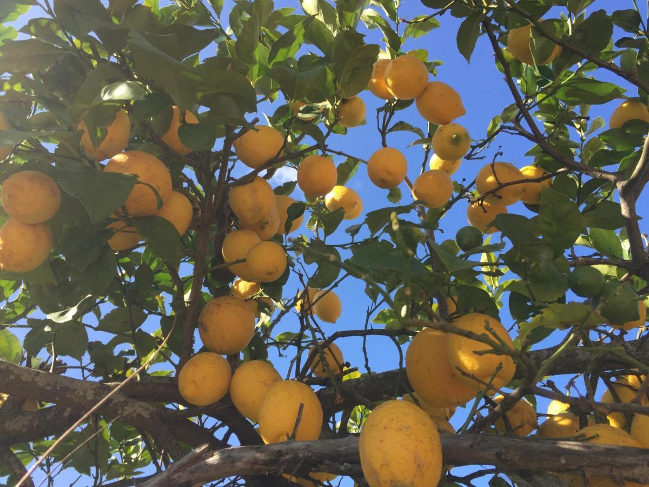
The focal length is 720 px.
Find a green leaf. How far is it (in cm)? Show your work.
Location: (165, 71)
Edges: (127, 38), (196, 98)
Apparent size = sqrt((196 - 127)^2 + (98 - 38)^2) = 91 px
Physical size: about 8.5 cm
Depth = focal length * physical size / apparent size = 720 * 8.5 / 91 = 67.3 cm
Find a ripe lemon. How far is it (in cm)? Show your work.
Location: (435, 371)
Edges: (415, 335), (453, 406)
Apparent size = sqrt((453 - 415)^2 + (406 - 335)^2) = 81 px
Physical size: about 7.5 cm
Depth = focal length * physical size / apparent size = 720 * 7.5 / 81 = 66.7 cm
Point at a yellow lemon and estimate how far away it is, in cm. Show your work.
Location: (145, 176)
Edges: (127, 150), (157, 210)
Apparent size = sqrt((157 - 127)^2 + (210 - 150)^2) = 67 px
Physical size: about 6.7 cm
Depth = focal length * physical size / apparent size = 720 * 6.7 / 67 = 72.0 cm
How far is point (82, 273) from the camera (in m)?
0.77
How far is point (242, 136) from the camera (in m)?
0.83
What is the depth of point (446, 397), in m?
0.68
